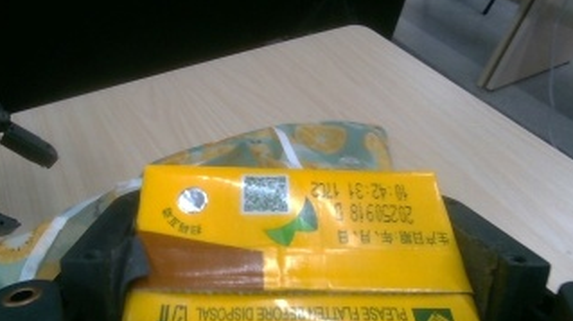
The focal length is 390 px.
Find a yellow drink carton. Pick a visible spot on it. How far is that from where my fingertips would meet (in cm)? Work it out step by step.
Where the fingertips would meet: pixel (276, 209), depth ≈ 11.2 cm
Yellow drink carton: pixel (297, 268), depth ≈ 7.4 cm
Forward = object depth - fingertip depth = 7.4 - 11.2 = -3.8 cm
Right of the fingertips ≈ 0.1 cm
Down from the fingertips ≈ 0.9 cm
Straight-line distance = √(forward² + right² + down²) = √((-3.8)² + 0.1² + 0.9²) = 3.9 cm
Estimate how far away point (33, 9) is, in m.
0.652
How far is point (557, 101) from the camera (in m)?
1.548
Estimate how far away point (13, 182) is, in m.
0.361
